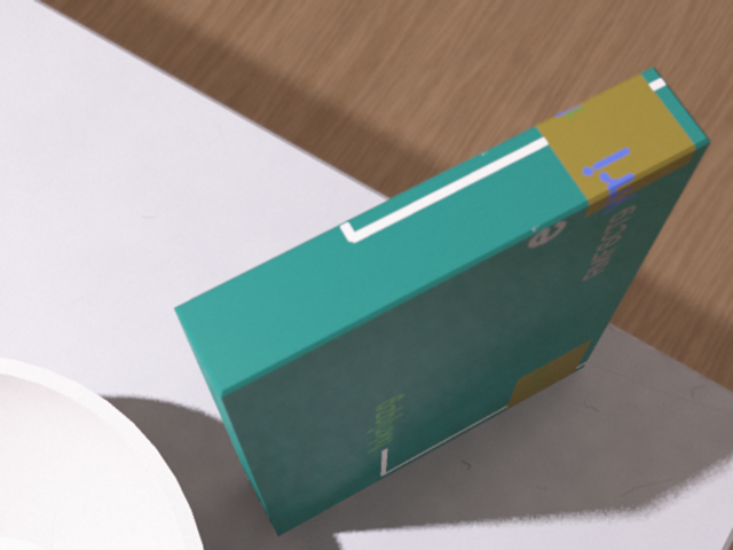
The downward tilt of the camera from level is 67°.
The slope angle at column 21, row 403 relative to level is 68°.
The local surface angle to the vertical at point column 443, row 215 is 90°.
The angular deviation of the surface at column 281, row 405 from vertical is 0°.
